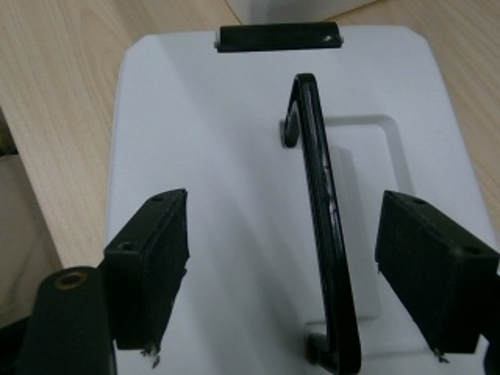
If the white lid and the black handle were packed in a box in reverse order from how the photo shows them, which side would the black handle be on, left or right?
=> left
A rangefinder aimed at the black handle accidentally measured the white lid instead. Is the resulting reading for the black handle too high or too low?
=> too high
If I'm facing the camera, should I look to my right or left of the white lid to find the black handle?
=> left
